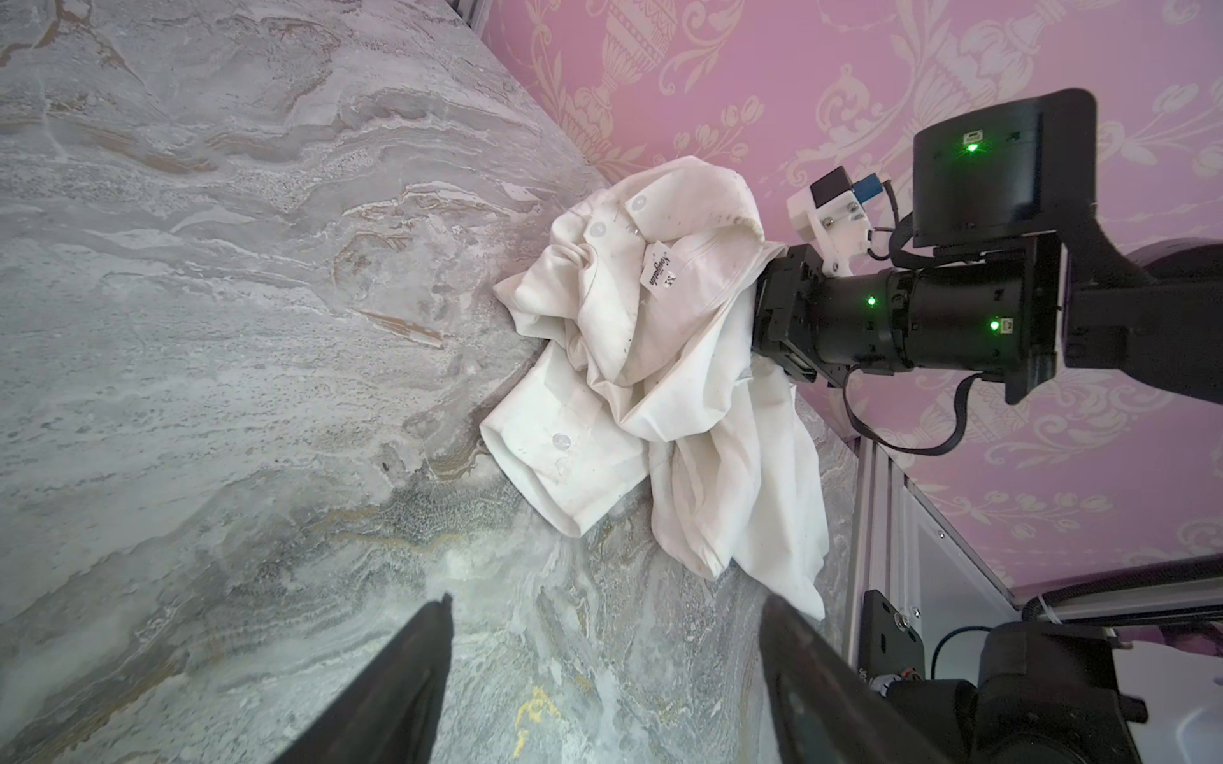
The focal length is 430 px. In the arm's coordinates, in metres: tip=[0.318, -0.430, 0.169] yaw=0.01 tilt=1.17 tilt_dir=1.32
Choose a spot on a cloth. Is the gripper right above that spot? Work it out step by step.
Cloth: pixel (630, 420)
Where the gripper would land: (426, 672)
Gap right in the picture ~ 0.086 m
Gap up in the picture ~ 0.128 m
Picture right, in the arm's axes = (cos(yaw), sin(yaw)) = (cos(0.01), sin(0.01)) = (1.000, 0.010)
Picture up, in the arm's axes = (-sin(yaw), cos(yaw)) = (-0.010, 1.000)
Move = gap right * picture right + gap up * picture up = 0.086 * (1.000, 0.010) + 0.128 * (-0.010, 1.000) = (0.085, 0.129) m
Goal = tip + move = (0.318, -0.430) + (0.085, 0.129) = (0.403, -0.301) m
Length of the move = sqrt(0.085**2 + 0.129**2) = 0.154 m
Lined up (within 0.02 m)? 0.154 >= 0.02, so no
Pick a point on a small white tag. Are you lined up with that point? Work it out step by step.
Small white tag: pixel (660, 268)
Where the gripper would land: (426, 672)
Gap right in the picture ~ 0.088 m
Gap up in the picture ~ 0.225 m
Picture right, in the arm's axes = (cos(yaw), sin(yaw)) = (cos(0.01), sin(0.01)) = (1.000, 0.010)
Picture up, in the arm's axes = (-sin(yaw), cos(yaw)) = (-0.010, 1.000)
Move = gap right * picture right + gap up * picture up = 0.088 * (1.000, 0.010) + 0.225 * (-0.010, 1.000) = (0.086, 0.226) m
Goal = tip + move = (0.318, -0.430) + (0.086, 0.226) = (0.404, -0.204) m
Length of the move = sqrt(0.086**2 + 0.226**2) = 0.242 m
Lined up (within 0.02 m)? 0.242 >= 0.02, so no
